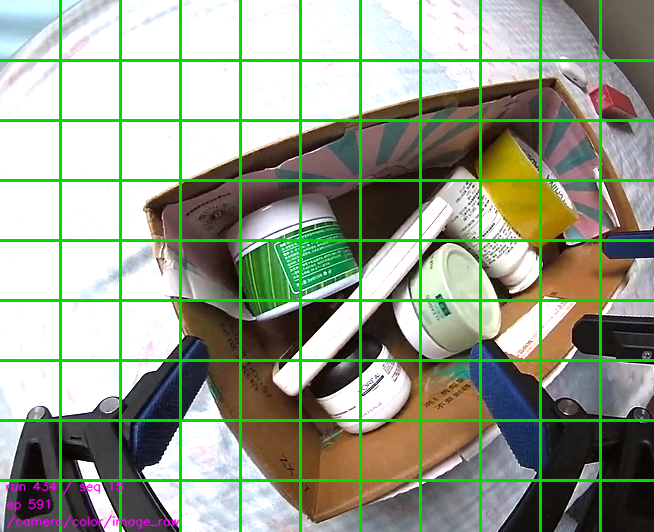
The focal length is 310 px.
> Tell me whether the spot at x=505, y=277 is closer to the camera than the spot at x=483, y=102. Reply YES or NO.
NO
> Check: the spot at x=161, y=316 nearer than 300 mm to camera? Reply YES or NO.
YES
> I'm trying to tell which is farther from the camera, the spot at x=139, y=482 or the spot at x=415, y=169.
the spot at x=415, y=169
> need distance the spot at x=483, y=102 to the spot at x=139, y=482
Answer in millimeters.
216 mm
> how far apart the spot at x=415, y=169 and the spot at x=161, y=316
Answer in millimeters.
207 mm
